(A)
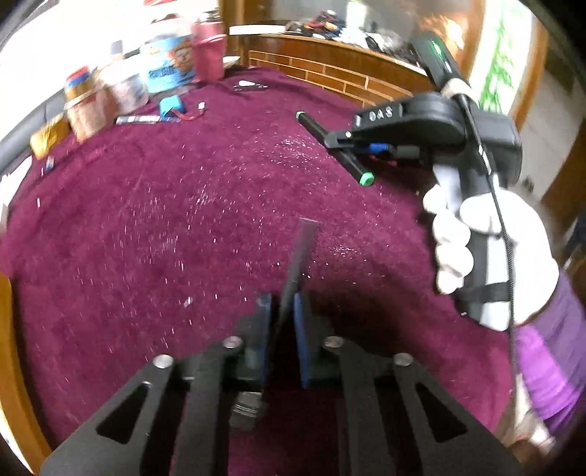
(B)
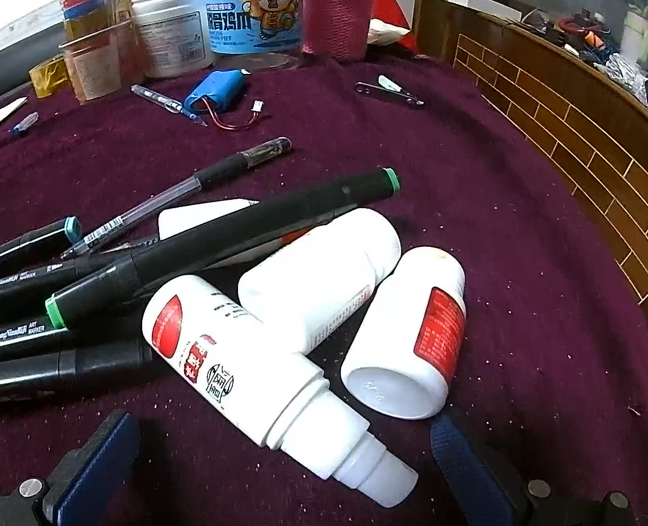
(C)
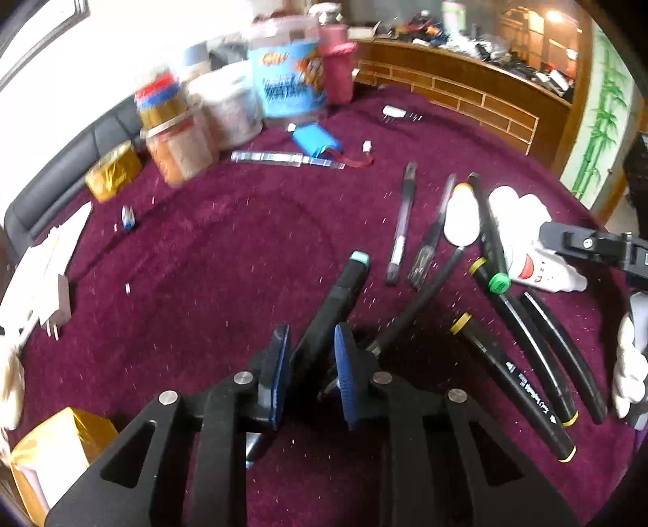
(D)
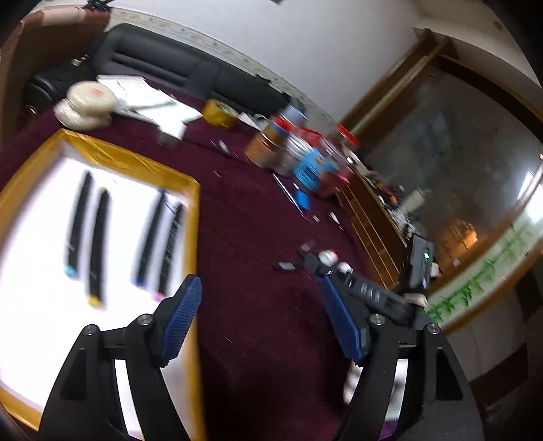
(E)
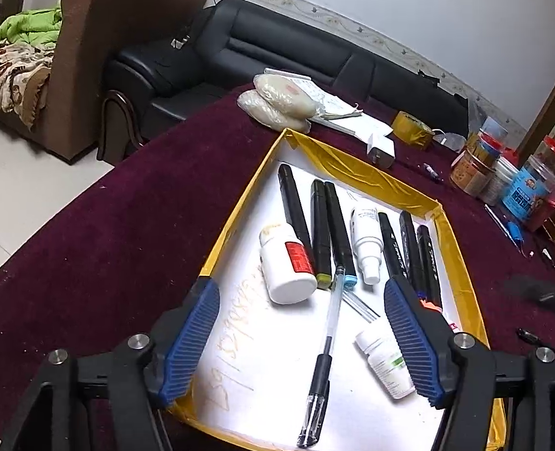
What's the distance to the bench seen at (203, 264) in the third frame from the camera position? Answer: About 190mm
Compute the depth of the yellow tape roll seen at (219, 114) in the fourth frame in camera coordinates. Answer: About 521mm
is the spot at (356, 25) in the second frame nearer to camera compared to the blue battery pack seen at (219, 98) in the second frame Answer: No
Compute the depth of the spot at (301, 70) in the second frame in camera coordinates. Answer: About 304mm
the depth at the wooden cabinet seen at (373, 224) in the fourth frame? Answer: About 1080mm
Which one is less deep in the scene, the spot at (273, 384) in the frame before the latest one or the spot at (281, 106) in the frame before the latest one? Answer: The spot at (273, 384) in the frame before the latest one
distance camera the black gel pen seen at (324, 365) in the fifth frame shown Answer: About 178mm
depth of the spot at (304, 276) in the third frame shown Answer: About 172mm
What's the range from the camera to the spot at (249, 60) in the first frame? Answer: About 1004mm
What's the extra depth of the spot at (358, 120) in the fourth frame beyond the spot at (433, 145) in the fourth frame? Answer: About 478mm
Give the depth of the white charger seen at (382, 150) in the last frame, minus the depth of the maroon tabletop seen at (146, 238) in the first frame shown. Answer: 307mm
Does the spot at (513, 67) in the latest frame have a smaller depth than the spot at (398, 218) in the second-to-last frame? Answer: No
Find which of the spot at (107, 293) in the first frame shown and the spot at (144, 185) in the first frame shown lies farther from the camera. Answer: The spot at (144, 185) in the first frame shown
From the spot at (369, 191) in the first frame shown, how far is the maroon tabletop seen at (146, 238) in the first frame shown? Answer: About 192mm
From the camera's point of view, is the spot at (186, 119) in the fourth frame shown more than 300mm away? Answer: Yes
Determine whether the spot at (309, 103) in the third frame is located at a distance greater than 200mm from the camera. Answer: Yes
